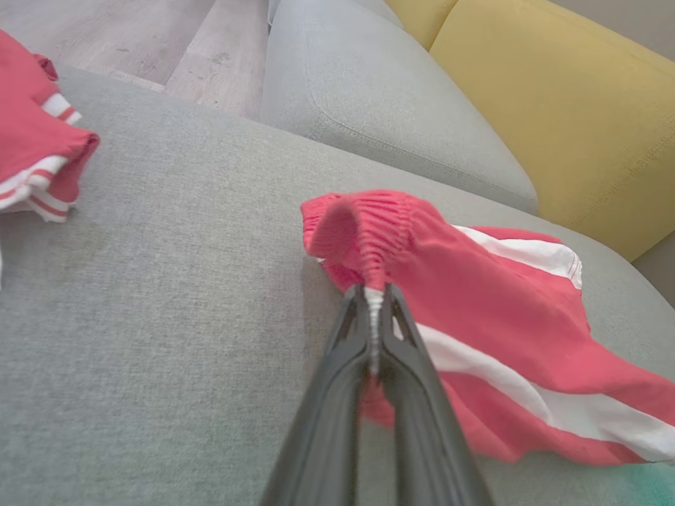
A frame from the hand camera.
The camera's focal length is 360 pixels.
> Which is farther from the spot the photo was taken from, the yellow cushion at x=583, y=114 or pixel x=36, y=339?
The farther one is the yellow cushion at x=583, y=114.
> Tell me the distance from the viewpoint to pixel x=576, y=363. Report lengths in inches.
It's 7.8 in away.
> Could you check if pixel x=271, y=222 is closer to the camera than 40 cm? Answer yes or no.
Yes
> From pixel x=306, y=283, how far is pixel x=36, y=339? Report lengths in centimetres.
About 13.2 cm.
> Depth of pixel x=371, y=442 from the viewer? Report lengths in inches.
I'd say 6.8 in.
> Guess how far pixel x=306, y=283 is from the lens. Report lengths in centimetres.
That's 23.0 cm.
